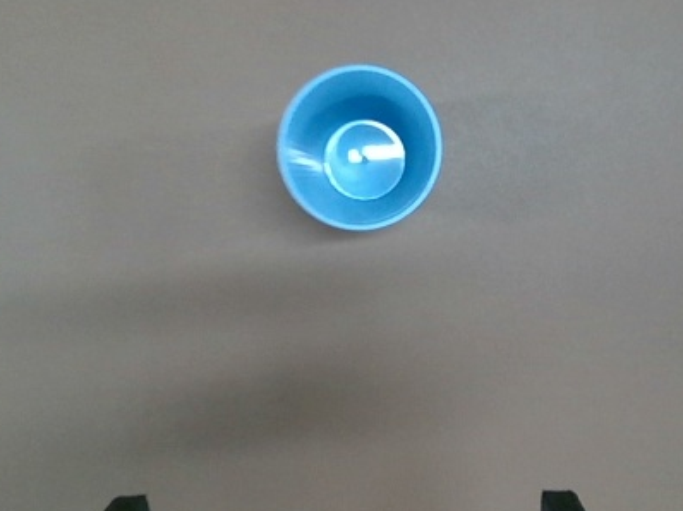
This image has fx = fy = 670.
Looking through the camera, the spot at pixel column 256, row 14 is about 17.3 in away.
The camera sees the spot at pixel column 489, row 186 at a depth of 17.2 in.
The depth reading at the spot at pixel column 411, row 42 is 17.1 in.
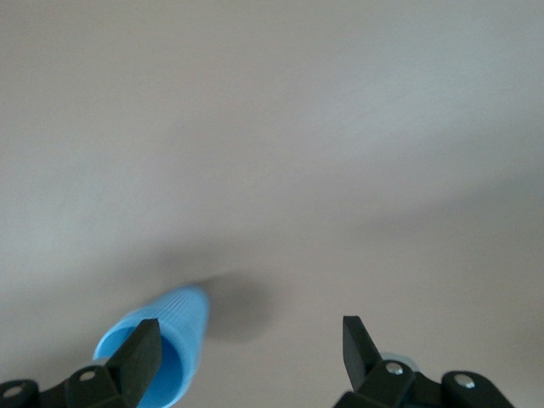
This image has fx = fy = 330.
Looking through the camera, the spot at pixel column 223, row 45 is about 15.0 in away.
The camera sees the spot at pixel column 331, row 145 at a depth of 15.2 in.
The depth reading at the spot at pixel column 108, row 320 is 16.6 in.
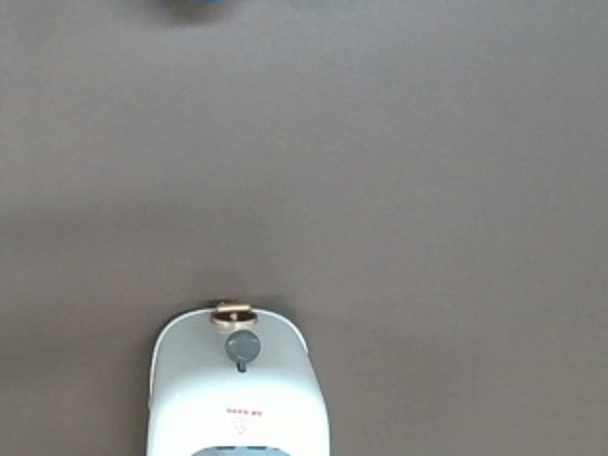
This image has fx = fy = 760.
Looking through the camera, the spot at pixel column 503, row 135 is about 26.0 in away.
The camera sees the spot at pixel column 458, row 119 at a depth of 25.8 in.
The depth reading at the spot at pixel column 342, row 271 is 26.4 in.
